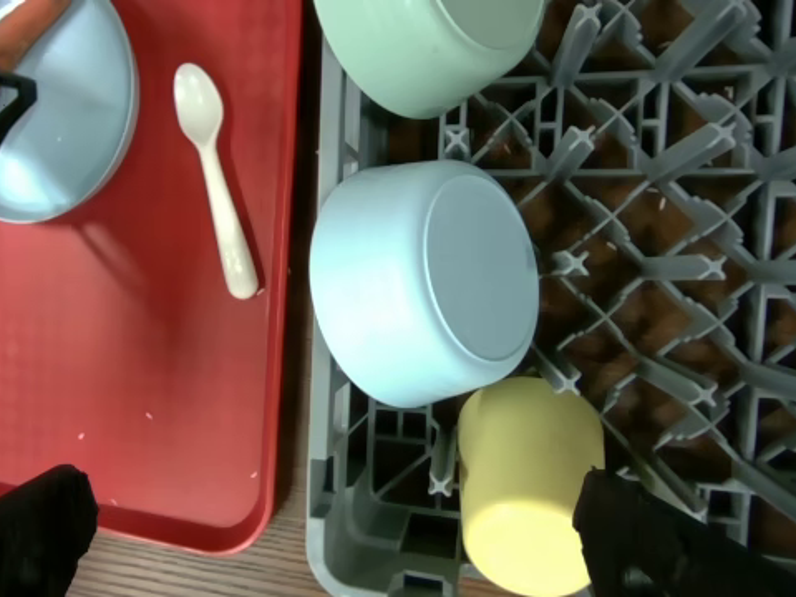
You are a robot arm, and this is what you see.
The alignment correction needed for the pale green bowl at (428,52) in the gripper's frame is 1.5 inches right and 2.8 inches up.
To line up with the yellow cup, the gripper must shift right.
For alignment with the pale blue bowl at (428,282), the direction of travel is right.
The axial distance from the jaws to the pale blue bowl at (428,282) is 4.5 inches.
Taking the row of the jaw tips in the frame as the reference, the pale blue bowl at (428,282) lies above it.
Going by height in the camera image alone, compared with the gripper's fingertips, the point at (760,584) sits lower.
